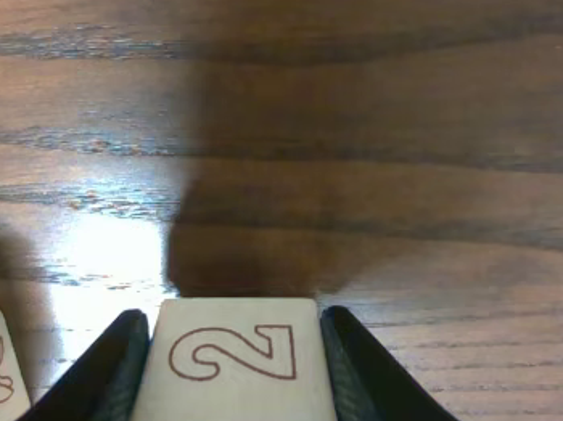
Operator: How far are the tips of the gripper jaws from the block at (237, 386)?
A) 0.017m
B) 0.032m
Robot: A
